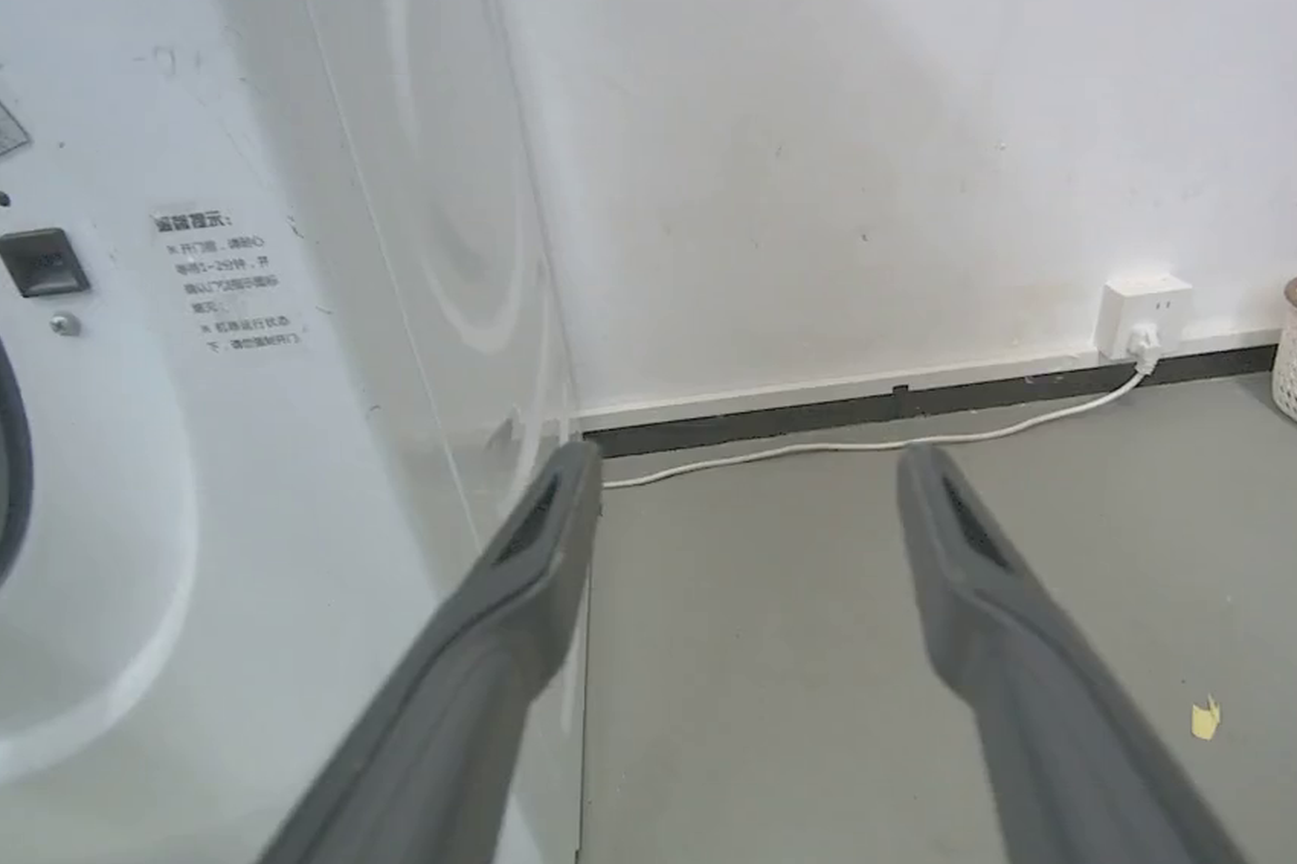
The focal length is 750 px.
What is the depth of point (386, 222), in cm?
29.5
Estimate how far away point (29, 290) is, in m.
0.242
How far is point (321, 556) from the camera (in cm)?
29.0
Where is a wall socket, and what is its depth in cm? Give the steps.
Pixel: (1142, 307)
Endpoints: (1097, 320), (1191, 312)
Apparent size = √((1191 − 1097)² + (320 − 312)²) = 94 px
True size ≈ 10.9 cm
Depth = focal length × true size ÷ apparent size = 750 × 10.9 ÷ 94 = 87.0 cm
